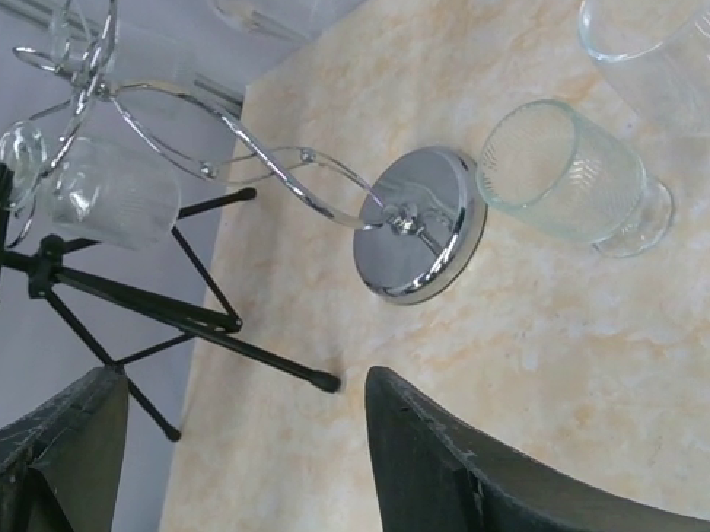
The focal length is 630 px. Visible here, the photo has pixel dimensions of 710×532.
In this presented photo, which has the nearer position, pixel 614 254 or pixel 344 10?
pixel 614 254

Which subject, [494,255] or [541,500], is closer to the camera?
[541,500]

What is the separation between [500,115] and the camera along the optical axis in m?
0.568

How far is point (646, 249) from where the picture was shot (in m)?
0.434

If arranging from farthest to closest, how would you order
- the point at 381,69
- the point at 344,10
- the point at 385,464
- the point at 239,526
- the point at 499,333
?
the point at 344,10
the point at 381,69
the point at 239,526
the point at 499,333
the point at 385,464

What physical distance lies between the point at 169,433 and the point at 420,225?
0.483 m

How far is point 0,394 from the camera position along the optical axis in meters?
0.743

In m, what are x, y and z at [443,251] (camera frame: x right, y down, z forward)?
(0.072, -0.012, 0.549)

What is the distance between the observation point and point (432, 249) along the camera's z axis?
557 millimetres

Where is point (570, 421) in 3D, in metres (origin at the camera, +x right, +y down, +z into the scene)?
(0.139, 0.103, 0.435)

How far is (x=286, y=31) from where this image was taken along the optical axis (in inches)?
34.38

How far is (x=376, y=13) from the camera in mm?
771

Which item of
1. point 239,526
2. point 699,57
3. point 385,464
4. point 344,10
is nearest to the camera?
point 385,464

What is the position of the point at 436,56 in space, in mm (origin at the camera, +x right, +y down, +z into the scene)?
(79, -211, 662)

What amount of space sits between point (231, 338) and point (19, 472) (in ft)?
1.768

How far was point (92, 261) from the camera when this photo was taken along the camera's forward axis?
0.828 m

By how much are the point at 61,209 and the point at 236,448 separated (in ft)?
1.354

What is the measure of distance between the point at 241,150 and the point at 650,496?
0.730 meters

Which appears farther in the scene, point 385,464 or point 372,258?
point 372,258

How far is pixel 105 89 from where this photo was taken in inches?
16.43

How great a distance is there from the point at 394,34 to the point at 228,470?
53.7cm

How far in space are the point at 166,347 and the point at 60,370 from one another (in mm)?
153

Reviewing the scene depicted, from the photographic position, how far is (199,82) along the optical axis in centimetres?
99.4
